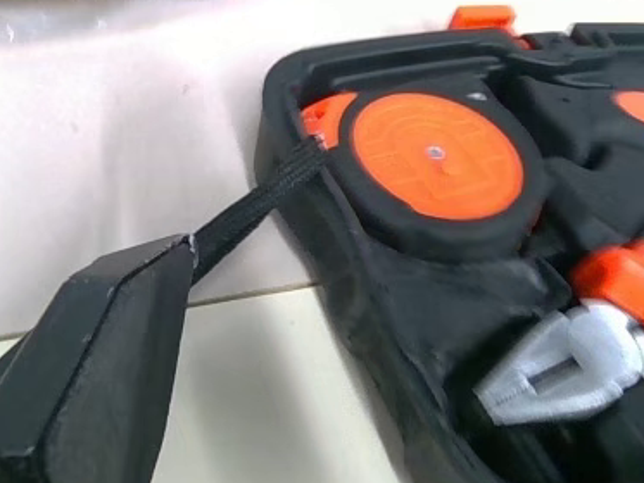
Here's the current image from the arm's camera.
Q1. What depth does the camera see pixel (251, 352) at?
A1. About 15.2 cm.

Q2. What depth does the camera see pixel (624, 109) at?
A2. About 20.6 cm.

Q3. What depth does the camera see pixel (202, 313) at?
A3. About 15.6 cm.

